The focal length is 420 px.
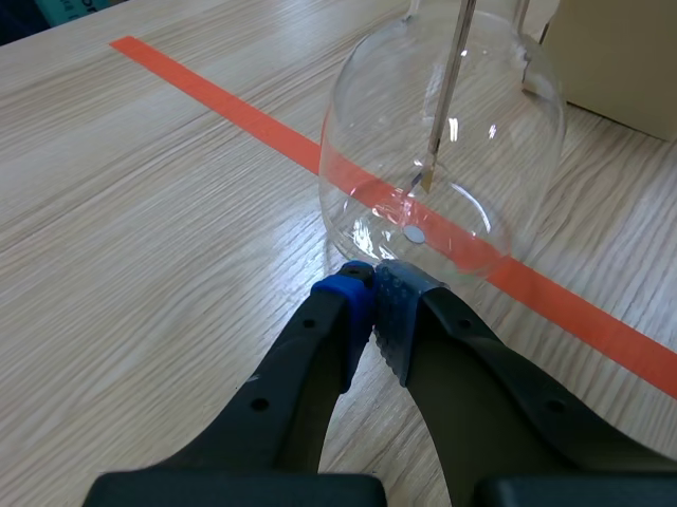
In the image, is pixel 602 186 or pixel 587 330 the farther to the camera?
pixel 602 186

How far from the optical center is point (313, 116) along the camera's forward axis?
0.865 ft

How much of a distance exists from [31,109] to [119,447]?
245mm

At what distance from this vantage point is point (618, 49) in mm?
235

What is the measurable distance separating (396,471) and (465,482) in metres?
0.063

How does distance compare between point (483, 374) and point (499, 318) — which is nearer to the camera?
point (483, 374)

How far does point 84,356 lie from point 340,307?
0.129m

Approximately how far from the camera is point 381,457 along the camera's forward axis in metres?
0.146

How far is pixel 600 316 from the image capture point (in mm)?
178

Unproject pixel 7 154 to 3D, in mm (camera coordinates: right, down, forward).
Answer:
(-200, -65, 246)

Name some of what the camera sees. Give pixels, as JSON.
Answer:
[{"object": "thin rod", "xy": [444, 95]}]

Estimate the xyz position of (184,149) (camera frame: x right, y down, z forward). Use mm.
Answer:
(-94, -68, 247)

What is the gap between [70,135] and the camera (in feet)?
0.841

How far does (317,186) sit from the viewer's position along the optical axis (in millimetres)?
226

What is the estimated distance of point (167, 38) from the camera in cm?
32.9

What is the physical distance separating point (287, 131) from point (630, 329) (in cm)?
20.7

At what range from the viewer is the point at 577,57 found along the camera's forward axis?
251mm
